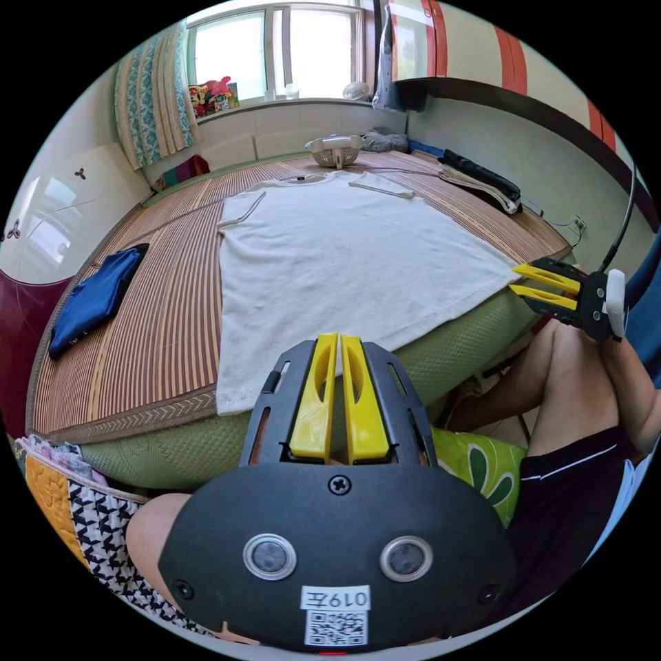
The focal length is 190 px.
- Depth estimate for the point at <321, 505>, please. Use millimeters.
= 42
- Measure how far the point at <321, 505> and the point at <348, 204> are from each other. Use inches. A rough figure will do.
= 26
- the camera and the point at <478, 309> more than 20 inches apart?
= Nope.
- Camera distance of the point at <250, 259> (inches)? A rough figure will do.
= 14
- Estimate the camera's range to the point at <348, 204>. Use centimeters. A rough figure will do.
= 51
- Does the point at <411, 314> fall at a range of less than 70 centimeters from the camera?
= Yep.
